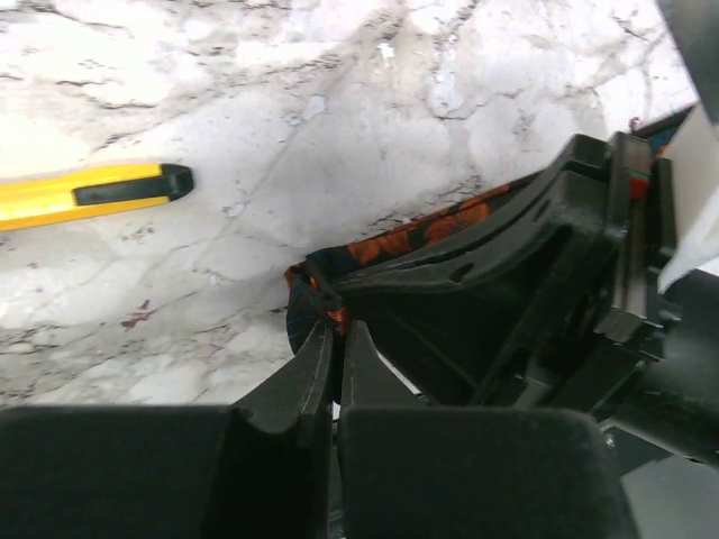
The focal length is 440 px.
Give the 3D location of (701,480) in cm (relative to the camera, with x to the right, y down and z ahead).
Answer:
(32.4, 19.7, 41.8)

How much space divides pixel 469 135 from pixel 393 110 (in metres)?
0.044

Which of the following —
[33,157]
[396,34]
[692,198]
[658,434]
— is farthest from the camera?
[396,34]

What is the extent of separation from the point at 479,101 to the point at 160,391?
20.0cm

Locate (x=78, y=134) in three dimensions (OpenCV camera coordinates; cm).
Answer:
(-10.0, -4.9, 15.3)

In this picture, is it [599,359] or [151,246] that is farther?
[151,246]

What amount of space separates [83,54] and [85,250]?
0.224ft

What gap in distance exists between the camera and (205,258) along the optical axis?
0.182m

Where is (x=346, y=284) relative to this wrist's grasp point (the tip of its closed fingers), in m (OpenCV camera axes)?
(0.000, -0.015, 0.035)

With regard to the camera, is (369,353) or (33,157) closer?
(369,353)

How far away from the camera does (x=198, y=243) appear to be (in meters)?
0.179

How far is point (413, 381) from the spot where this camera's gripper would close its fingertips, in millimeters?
46

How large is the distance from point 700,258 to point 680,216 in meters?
0.012

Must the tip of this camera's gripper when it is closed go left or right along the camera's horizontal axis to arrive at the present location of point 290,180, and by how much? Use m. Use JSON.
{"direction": "left", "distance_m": 0.024}

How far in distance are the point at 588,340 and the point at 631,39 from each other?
223mm

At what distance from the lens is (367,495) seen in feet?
0.096

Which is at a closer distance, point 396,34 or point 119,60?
point 119,60

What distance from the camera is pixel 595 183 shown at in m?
0.115

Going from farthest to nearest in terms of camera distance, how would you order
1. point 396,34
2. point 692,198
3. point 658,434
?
point 396,34, point 658,434, point 692,198

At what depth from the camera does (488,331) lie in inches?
5.68

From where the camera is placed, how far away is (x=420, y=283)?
15.1cm

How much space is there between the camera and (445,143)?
21.5 cm

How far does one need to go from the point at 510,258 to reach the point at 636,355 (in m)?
0.037

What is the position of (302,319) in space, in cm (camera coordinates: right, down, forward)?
(-2.2, 1.7, 16.4)

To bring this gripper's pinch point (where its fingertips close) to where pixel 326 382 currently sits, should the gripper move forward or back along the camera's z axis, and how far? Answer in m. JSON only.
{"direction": "back", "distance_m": 0.056}

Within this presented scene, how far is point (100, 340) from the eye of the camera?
173 mm

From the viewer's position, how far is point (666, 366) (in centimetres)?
11.8
